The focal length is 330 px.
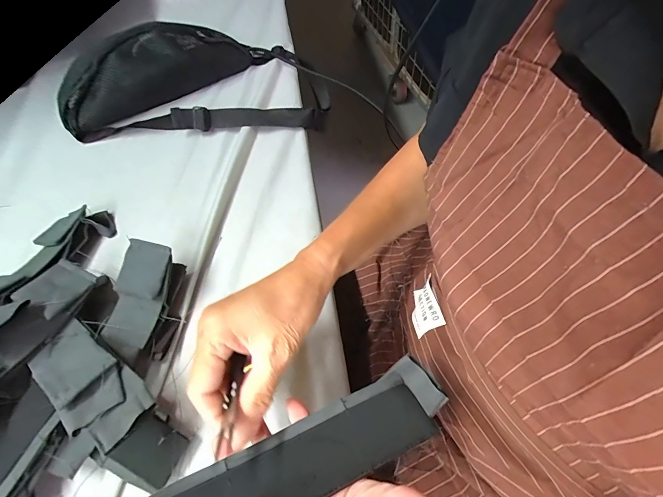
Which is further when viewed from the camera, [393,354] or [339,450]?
[393,354]

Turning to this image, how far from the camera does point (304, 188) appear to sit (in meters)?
0.413

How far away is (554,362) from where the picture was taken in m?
0.166

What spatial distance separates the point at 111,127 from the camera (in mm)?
468

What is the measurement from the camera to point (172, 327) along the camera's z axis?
317 mm

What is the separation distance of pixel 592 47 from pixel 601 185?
0.059m

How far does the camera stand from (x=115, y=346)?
29.6cm

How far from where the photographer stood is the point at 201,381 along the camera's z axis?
207 mm

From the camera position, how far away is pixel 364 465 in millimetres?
204

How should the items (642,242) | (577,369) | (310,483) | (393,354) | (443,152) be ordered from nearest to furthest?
(642,242) < (577,369) < (310,483) < (443,152) < (393,354)

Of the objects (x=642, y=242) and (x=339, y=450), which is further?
(x=339, y=450)

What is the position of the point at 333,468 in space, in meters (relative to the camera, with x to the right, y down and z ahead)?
(0.001, 0.133, 0.201)

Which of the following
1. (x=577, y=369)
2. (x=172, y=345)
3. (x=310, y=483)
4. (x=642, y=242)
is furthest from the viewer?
(x=172, y=345)

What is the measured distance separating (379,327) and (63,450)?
0.298 metres

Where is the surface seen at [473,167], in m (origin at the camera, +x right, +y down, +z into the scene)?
(0.092, -0.053, 0.214)

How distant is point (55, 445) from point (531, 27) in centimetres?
42.0

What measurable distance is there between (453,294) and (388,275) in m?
0.176

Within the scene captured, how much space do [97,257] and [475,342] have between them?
0.386 m

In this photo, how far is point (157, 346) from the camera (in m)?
0.307

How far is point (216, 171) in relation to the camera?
0.435 meters

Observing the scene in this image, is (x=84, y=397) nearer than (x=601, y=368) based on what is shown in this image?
No

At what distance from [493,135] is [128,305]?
1.100 feet

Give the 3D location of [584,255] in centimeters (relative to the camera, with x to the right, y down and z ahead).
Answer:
(11.5, 0.3, 15.0)
